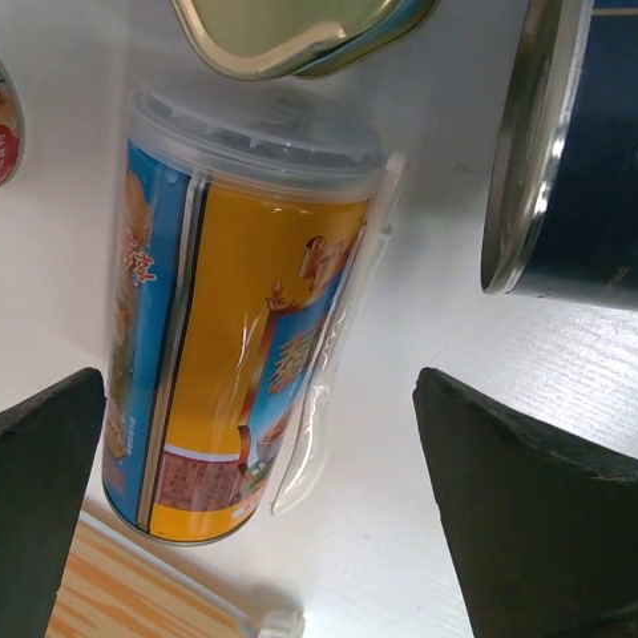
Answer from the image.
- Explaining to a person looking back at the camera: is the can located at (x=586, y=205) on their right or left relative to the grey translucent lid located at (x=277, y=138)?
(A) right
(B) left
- (B)
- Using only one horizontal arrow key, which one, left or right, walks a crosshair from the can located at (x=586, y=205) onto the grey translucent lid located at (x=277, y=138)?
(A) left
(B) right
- (A)
